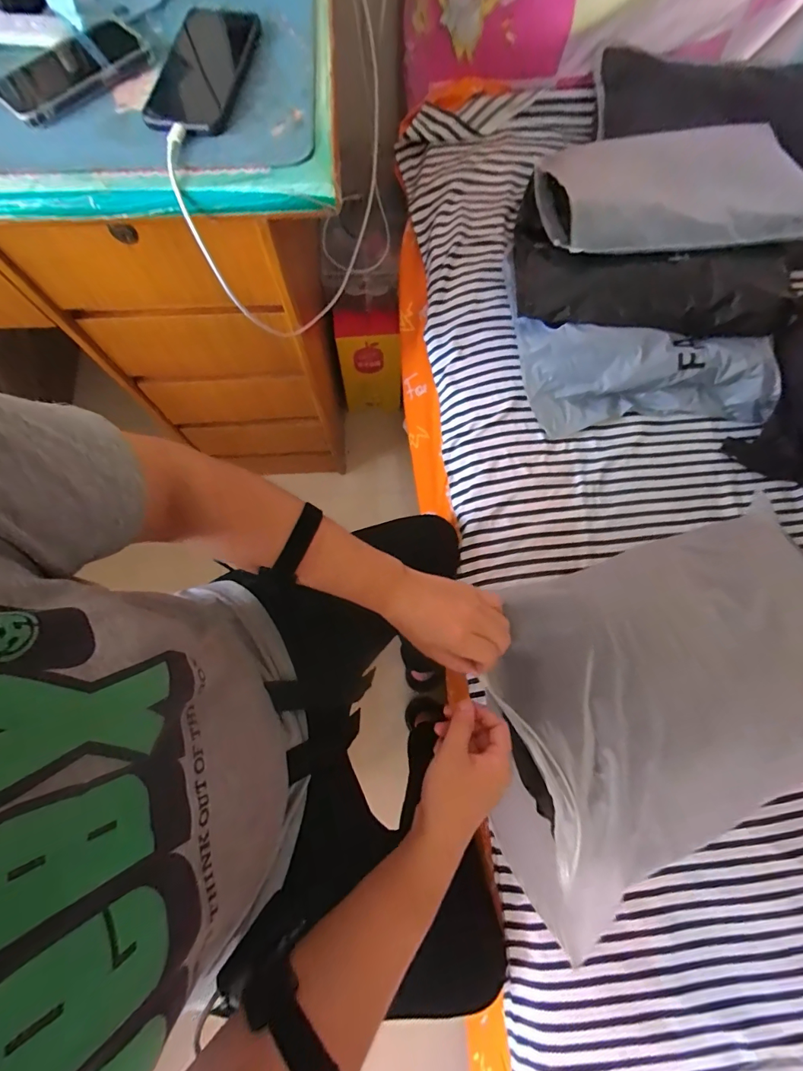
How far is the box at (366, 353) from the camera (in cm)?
103.6
